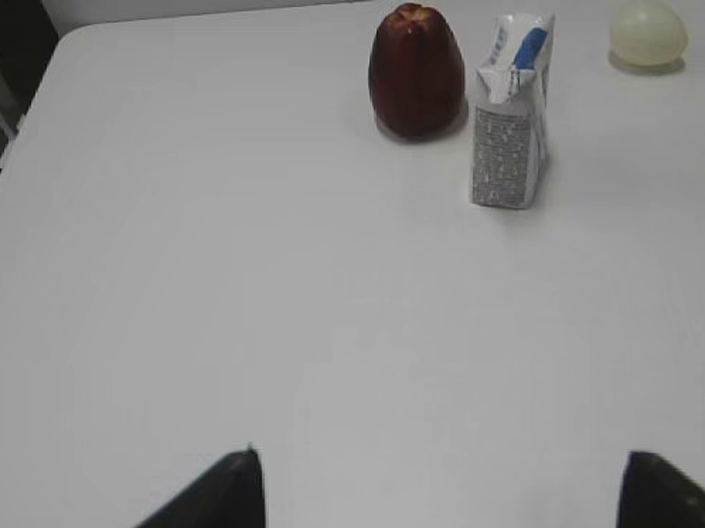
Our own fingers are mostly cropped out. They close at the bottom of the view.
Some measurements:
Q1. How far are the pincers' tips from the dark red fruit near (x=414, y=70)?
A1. About 40.1 centimeters

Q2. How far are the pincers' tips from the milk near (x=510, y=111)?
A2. About 31.5 centimeters

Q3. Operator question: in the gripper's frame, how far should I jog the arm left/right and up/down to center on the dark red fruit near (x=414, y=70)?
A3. Left by 1.4 centimeters; up by 6.6 centimeters

